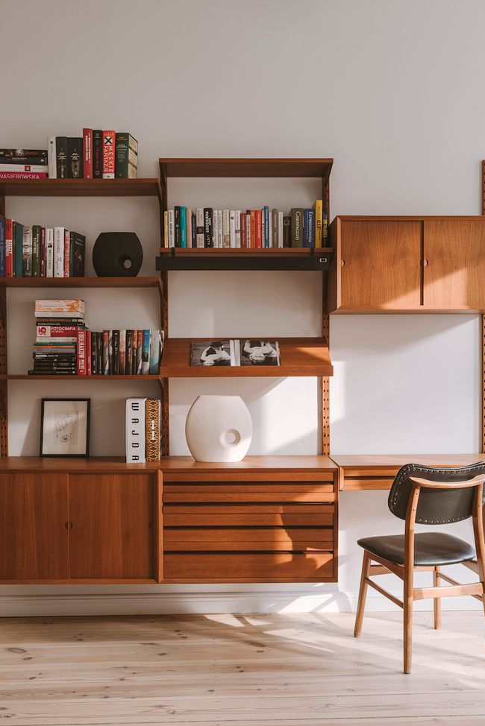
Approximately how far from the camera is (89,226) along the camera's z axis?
3141mm

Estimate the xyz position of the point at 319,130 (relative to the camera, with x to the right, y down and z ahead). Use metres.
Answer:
(0.39, -1.19, 3.16)

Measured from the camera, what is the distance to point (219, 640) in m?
2.80

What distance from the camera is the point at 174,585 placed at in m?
3.12

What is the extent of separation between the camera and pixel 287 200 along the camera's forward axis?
3.15 metres

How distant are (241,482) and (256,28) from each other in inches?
89.4

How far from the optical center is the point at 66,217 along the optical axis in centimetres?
314

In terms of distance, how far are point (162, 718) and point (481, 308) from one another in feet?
7.17

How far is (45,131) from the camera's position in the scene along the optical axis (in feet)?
10.2

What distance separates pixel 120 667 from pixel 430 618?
1.51 m

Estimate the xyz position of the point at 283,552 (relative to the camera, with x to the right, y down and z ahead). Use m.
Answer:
(0.19, 0.86, 2.79)

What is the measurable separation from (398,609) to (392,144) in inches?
93.7

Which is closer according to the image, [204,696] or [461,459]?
[204,696]

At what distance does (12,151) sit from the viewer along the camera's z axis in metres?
2.92

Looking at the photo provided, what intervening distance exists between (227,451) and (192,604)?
0.86 m

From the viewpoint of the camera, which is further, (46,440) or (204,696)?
(46,440)

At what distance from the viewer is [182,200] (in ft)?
10.3

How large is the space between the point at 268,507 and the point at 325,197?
60.7 inches

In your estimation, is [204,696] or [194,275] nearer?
[204,696]

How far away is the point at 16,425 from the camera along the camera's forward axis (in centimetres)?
314

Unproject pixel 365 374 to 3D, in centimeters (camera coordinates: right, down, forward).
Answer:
(63, 6, 319)
